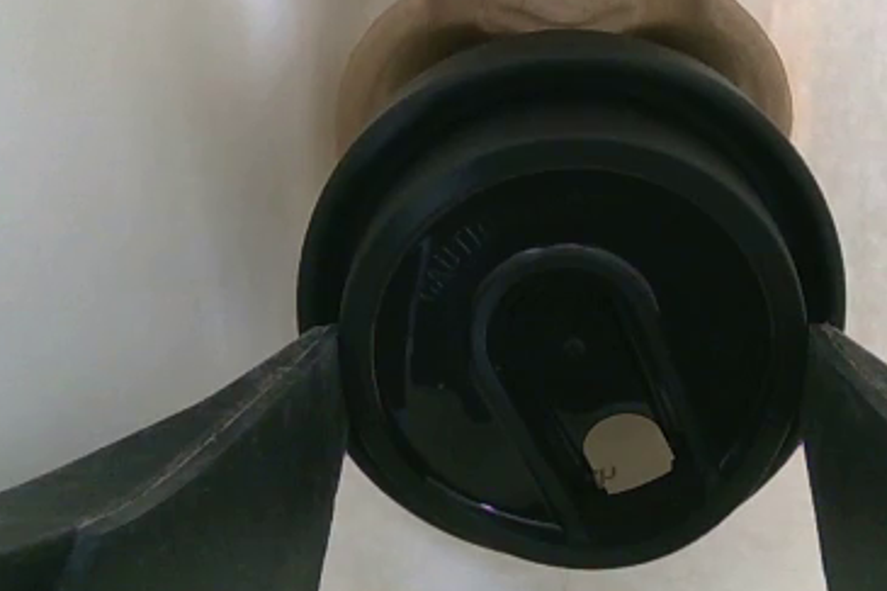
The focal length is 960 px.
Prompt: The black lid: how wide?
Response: 7.6 centimetres

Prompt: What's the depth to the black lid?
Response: 13.3 centimetres

